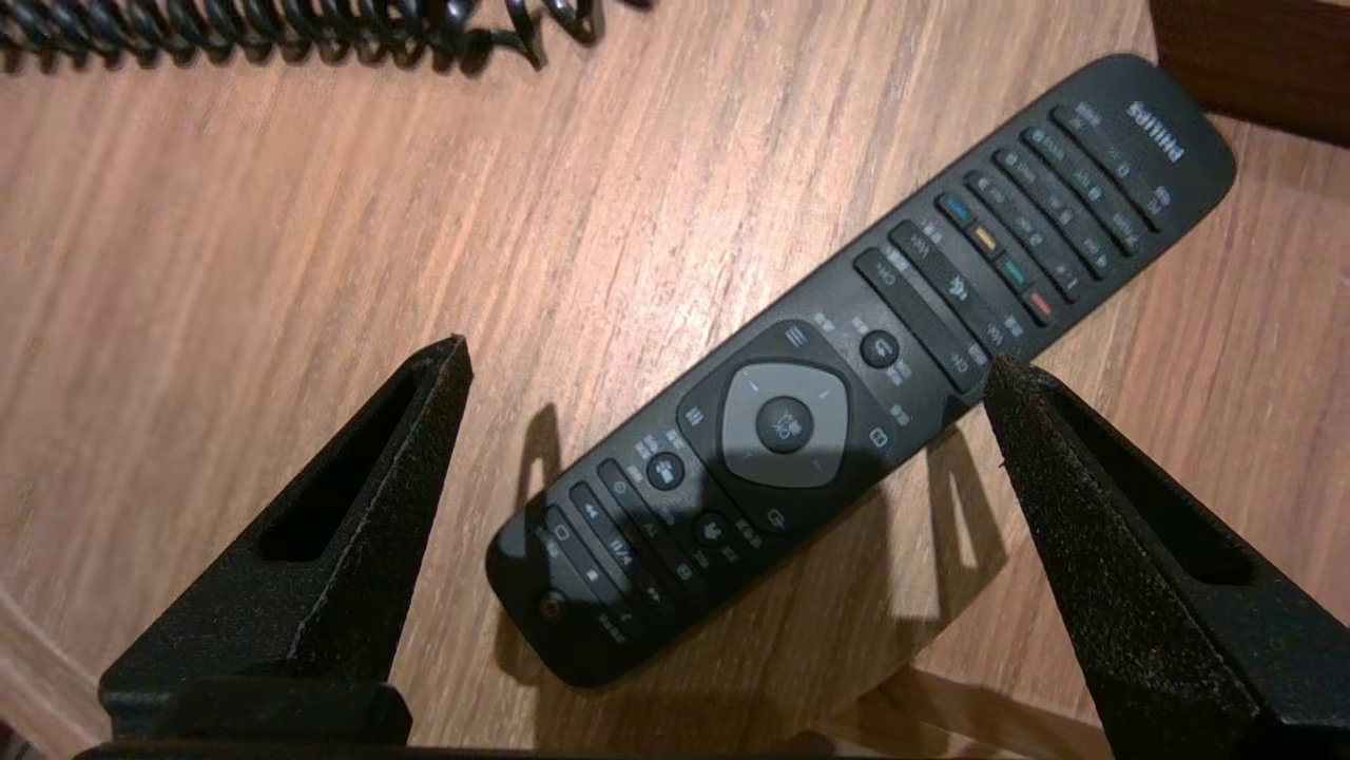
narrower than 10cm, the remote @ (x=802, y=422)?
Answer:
yes
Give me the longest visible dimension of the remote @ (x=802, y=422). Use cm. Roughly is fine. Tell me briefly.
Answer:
Maybe 20cm.
